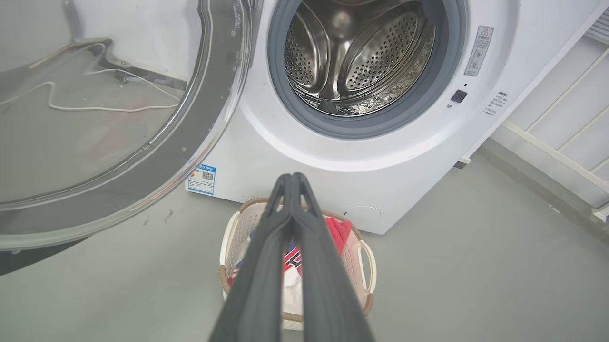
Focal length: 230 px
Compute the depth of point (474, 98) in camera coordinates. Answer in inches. 17.4
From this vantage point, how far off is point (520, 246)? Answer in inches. 36.9
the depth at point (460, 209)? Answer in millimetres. 1010
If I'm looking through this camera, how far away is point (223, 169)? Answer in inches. 22.6
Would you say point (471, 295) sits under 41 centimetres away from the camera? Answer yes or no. no
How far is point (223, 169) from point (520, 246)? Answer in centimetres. 121.4
